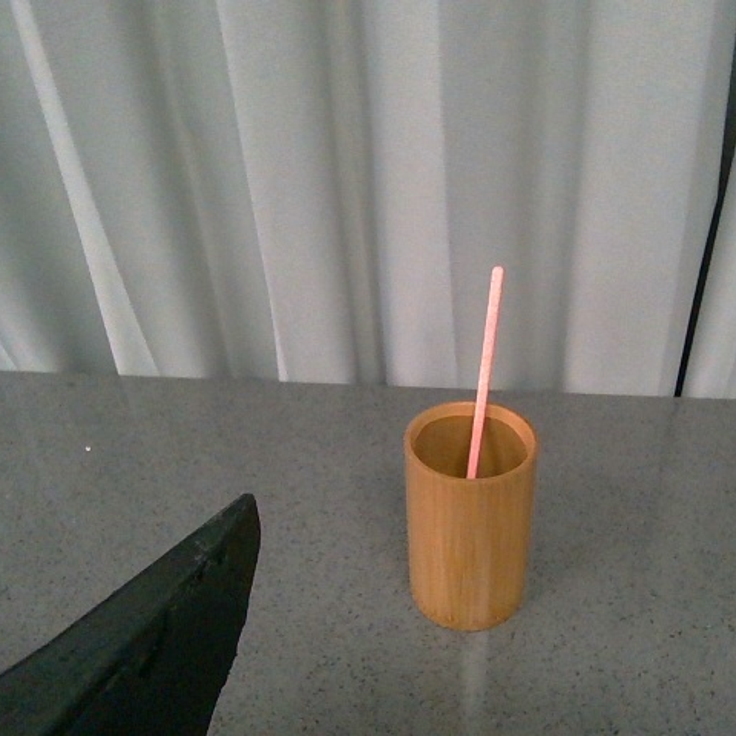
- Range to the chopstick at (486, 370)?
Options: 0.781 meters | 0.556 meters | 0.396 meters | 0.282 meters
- 0.396 meters
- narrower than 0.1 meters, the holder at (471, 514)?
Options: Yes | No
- Yes
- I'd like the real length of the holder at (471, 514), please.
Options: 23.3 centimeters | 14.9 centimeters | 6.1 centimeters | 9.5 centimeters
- 14.9 centimeters
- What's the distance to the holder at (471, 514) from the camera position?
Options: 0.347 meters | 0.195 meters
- 0.347 meters
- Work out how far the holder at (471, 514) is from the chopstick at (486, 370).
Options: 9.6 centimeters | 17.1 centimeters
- 9.6 centimeters
